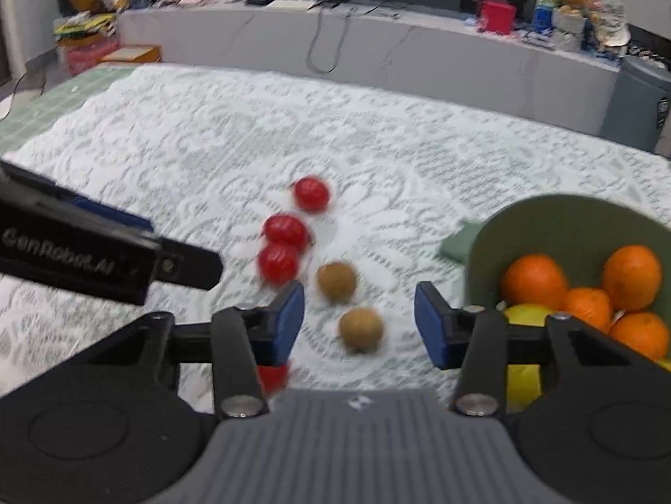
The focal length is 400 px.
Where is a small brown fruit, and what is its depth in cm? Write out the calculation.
Pixel: (362, 328)
Opposite edges: (338, 329), (383, 329)
Apparent size = 383 - 338 = 45 px
True size ≈ 2.7 cm
Distance = focal length × true size / apparent size = 400 × 2.7 / 45 = 24.0 cm
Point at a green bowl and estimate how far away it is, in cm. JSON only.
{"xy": [579, 231], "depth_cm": 25.0}
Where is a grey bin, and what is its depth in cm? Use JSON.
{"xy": [645, 88], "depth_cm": 111.6}
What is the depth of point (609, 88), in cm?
136.2
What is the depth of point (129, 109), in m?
0.494
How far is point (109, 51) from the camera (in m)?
1.743
